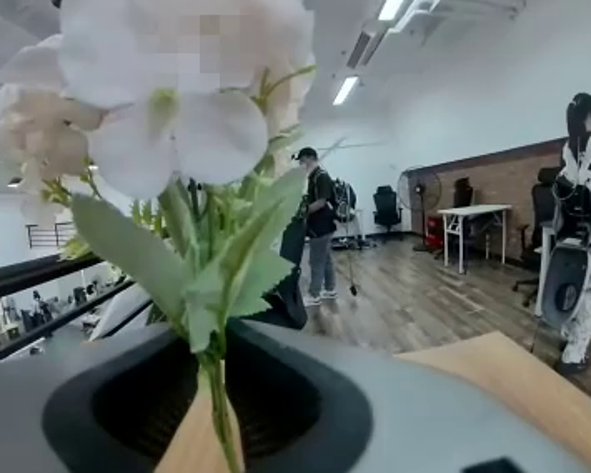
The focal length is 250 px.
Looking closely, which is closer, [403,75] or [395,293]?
[395,293]

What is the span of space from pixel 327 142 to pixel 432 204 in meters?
2.502

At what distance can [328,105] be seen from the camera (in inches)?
211.47

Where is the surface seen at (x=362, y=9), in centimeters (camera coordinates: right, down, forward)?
(104.7, -272.5, 251.3)

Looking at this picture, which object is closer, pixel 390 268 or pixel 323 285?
pixel 323 285

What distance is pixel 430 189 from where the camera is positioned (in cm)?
438.1

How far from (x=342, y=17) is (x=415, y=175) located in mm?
3147

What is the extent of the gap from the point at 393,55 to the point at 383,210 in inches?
119.25

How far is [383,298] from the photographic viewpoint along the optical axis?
272.5cm

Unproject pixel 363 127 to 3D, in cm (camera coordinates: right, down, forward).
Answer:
(161.9, -235.9, 548.6)

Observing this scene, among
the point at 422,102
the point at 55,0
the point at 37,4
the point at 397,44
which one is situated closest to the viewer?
the point at 55,0

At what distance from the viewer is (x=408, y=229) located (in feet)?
18.454

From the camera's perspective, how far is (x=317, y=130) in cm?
544.6

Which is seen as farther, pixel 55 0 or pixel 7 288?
pixel 55 0

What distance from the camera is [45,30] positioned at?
140.6 centimetres

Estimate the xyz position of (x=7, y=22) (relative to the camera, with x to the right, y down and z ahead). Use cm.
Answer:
(-305.7, -243.2, 94.8)

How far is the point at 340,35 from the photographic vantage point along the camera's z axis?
10.194ft

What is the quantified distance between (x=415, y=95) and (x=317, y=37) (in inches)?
84.89

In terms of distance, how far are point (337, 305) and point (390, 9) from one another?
295.5cm

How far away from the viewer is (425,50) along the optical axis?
3.219 m

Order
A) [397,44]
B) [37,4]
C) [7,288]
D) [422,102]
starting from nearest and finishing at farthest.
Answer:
[7,288], [37,4], [397,44], [422,102]

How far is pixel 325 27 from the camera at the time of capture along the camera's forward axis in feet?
9.426

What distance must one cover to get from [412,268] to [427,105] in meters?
2.703
